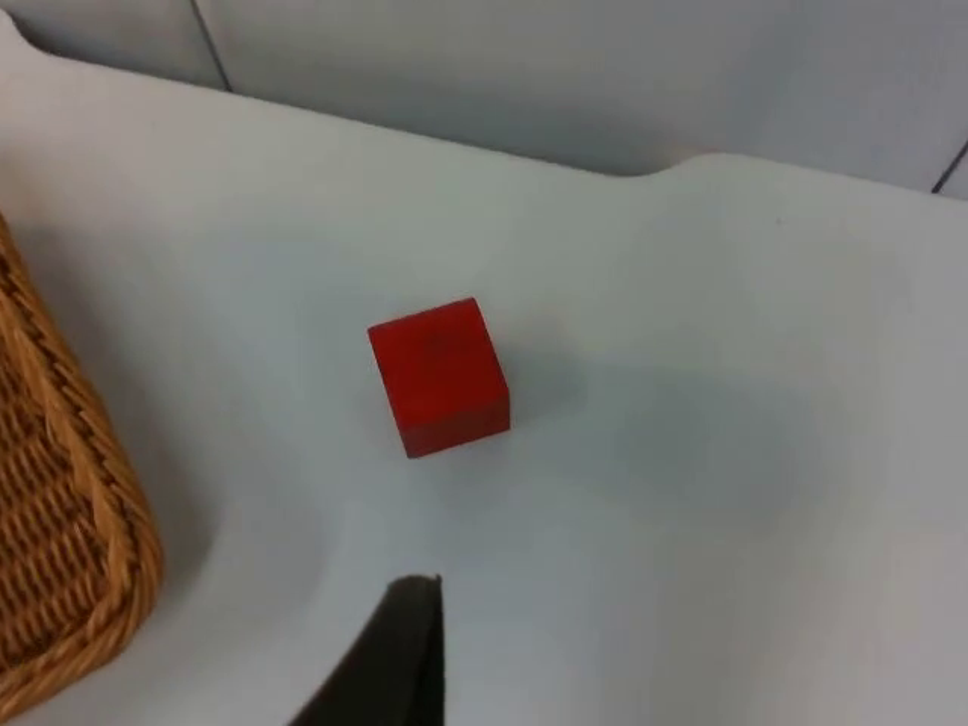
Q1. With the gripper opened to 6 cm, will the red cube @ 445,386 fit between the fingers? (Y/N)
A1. Y

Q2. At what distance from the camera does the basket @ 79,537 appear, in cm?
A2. 39.8 cm

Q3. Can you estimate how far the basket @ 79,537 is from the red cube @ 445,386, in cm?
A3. 17.1 cm

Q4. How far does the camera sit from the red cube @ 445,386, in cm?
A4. 38.2 cm

